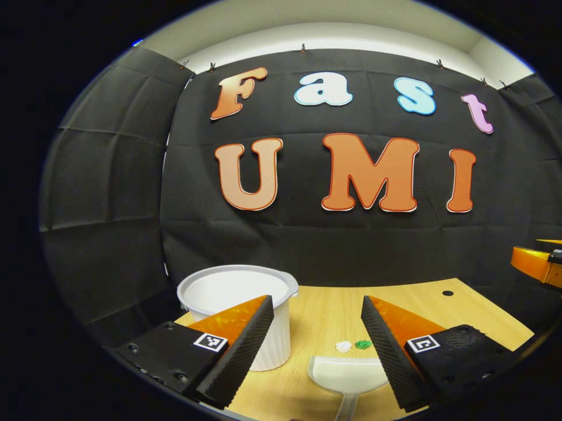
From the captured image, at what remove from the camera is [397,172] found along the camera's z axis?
51.9 centimetres

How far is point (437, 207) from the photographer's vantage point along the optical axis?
19.25 inches

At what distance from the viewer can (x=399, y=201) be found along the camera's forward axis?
1.709 feet

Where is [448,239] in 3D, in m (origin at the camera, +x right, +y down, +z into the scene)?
(0.621, 0.125, 0.486)

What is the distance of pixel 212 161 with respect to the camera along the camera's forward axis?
71.3 cm

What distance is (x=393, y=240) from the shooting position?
55.8cm

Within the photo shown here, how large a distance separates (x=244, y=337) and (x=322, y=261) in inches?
23.02

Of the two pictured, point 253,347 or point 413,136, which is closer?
point 253,347

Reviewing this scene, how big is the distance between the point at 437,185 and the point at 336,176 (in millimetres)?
377

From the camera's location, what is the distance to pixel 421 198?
0.51 m

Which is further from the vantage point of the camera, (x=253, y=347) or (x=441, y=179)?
(x=441, y=179)

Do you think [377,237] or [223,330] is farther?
[377,237]

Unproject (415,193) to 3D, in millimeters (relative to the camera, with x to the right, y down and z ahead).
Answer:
(451, -68, 515)

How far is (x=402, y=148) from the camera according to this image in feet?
1.67

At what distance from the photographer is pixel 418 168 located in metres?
0.51

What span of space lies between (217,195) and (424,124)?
856 millimetres

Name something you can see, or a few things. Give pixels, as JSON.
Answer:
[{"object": "pale wood-grain desktop", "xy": [329, 316]}, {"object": "white garbage bin", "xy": [275, 337]}]

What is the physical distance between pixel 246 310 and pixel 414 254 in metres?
0.66
